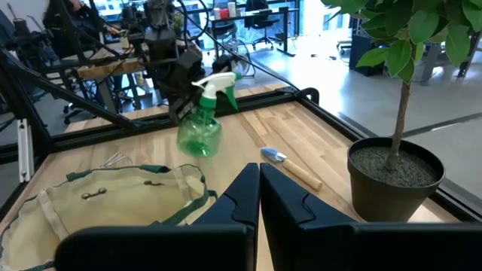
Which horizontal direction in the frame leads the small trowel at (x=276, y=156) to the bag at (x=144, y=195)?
left

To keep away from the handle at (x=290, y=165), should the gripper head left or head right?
left

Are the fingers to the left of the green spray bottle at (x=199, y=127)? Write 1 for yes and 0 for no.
0

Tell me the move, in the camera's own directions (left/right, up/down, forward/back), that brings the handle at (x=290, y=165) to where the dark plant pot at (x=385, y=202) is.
0.096 m to the right, then 0.029 m down, then 0.163 m back

